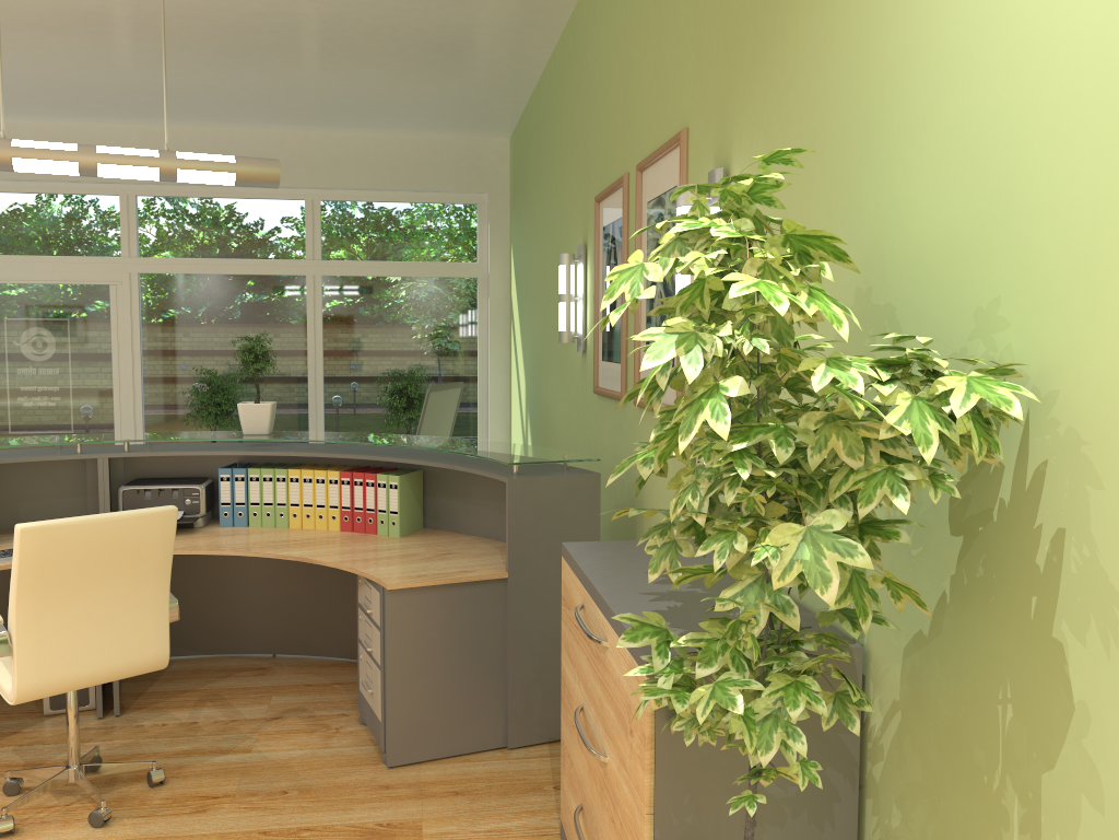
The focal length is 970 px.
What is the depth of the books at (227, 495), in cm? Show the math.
Edge pixels: (227, 465), (225, 527)
Actual size ≈ 29.8 cm
Size in pixels = √((227 − 225)² + (527 − 465)²) = 62 px
Depth = focal length × actual size / size in pixels = 970 × 29.8 / 62 = 466.2 cm
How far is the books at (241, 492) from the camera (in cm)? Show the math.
Edge pixels: (240, 465), (240, 527)
Actual size ≈ 30.2 cm
Size in pixels = 527 − 465 = 62 px
Depth = focal length × actual size / size in pixels = 970 × 30.2 / 62 = 472.5 cm
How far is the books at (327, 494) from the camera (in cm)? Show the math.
Edge pixels: (327, 468), (326, 529)
Actual size ≈ 29.6 cm
Size in pixels = √((327 − 326)² + (529 − 468)²) = 61 px
Depth = focal length × actual size / size in pixels = 970 × 29.6 / 61 = 470.7 cm
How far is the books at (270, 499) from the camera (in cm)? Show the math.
Edge pixels: (268, 464), (268, 527)
Actual size ≈ 30.6 cm
Size in pixels = 527 − 464 = 63 px
Depth = focal length × actual size / size in pixels = 970 × 30.6 / 63 = 471.1 cm
